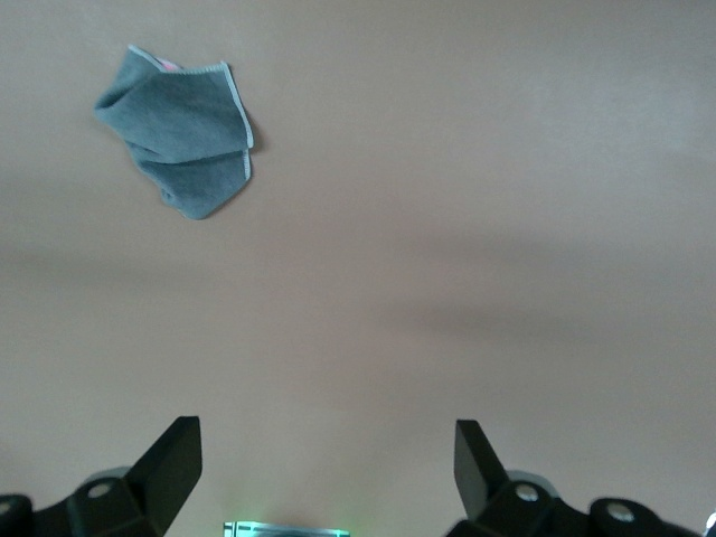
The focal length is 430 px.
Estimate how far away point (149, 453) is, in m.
0.122
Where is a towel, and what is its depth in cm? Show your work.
Position in the image: (180, 120)
Endpoints: (133, 159), (232, 81)
Size in the image = √((232 − 133)² + (159 − 81)²) = 126 px
Real size ≈ 14.2 cm
Depth = focal length × real size ÷ size in the image = 430 × 14.2 ÷ 126 = 48.5 cm
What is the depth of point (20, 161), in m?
0.489
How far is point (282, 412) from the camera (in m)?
0.605
